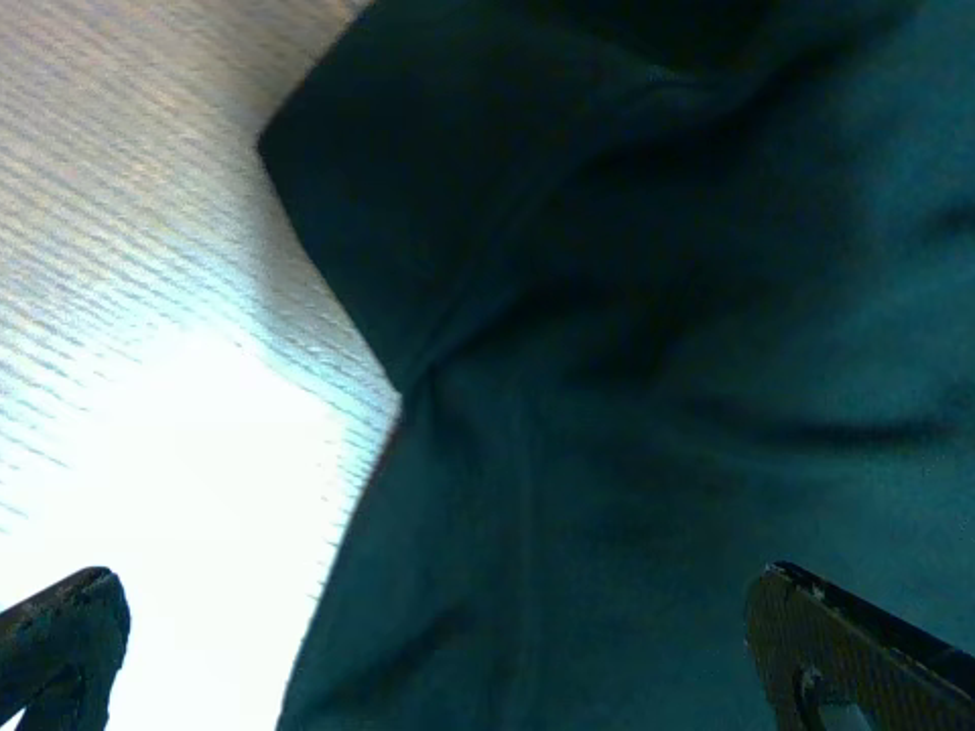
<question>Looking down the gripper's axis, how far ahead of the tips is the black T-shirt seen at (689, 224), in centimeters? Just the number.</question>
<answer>11.7</answer>
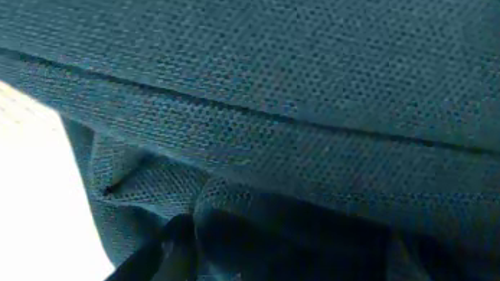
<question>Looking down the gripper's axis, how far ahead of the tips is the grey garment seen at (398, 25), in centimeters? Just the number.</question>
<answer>0.7</answer>
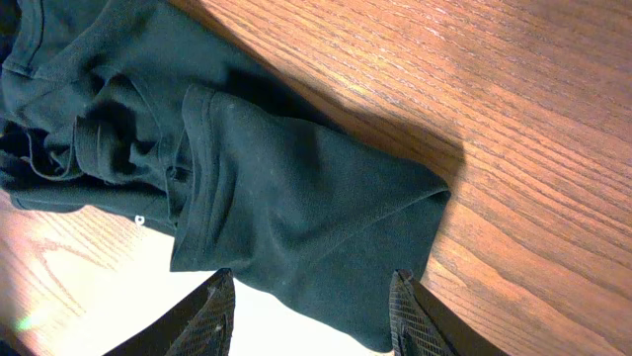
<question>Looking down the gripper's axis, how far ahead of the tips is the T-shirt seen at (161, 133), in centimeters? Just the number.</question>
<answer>15.9</answer>
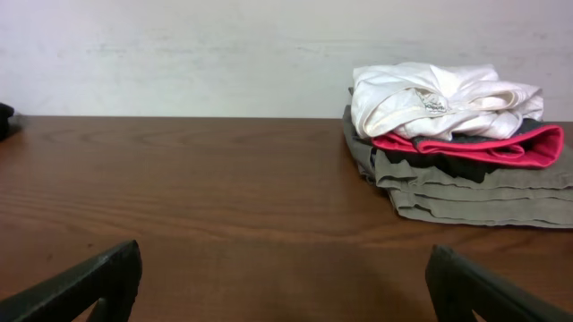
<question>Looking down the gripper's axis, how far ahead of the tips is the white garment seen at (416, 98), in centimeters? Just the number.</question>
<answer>29.0</answer>
